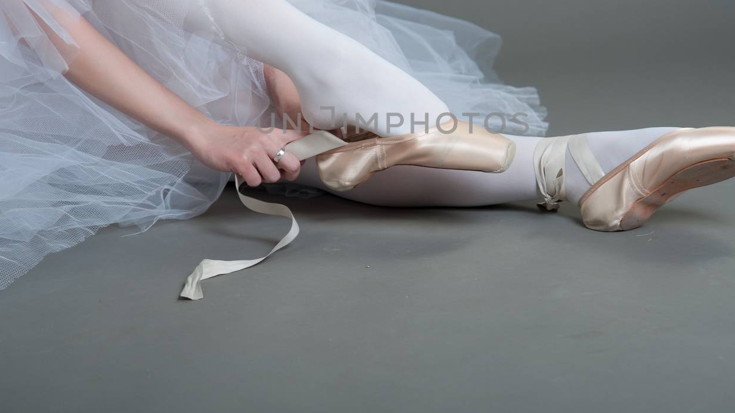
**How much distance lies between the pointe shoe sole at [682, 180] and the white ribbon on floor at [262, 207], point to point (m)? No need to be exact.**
0.5 m

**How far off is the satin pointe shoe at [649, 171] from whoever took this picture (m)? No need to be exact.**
1.6 m

